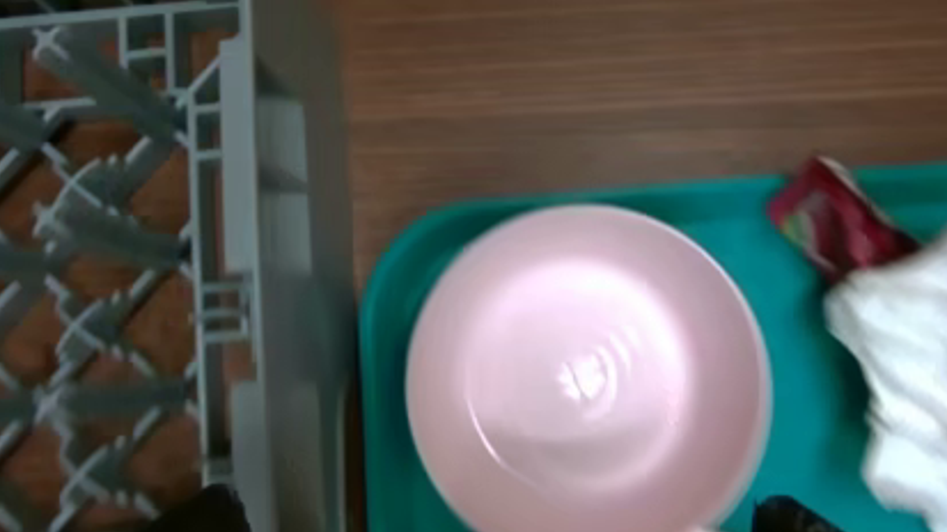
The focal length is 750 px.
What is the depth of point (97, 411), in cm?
28.5
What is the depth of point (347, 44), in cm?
31.5
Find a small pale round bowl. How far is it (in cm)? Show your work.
Pixel: (588, 365)
Edges: (407, 385), (769, 385)
Span in pixels = 769 - 407 = 362 px
True span: about 11.9 cm
Depth = focal length * true span / span in pixels = 750 * 11.9 / 362 = 24.7 cm
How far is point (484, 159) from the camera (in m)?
0.308
